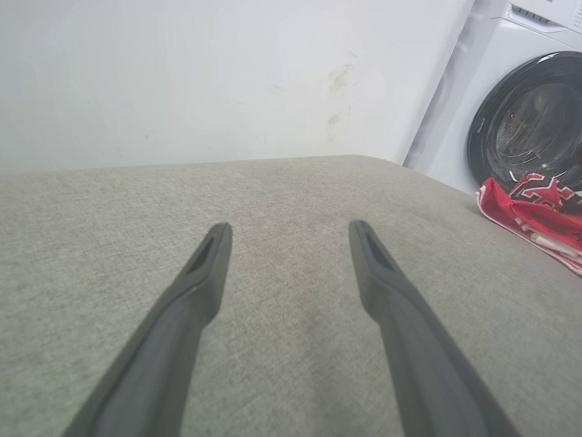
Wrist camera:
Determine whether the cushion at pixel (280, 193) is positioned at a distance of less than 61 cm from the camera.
yep

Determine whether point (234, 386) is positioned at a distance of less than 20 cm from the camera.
yep

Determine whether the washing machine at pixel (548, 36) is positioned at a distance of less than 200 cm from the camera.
yep

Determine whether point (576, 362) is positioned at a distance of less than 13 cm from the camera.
nope

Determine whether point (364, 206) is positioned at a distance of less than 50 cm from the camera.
yep

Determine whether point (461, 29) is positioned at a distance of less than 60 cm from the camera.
nope

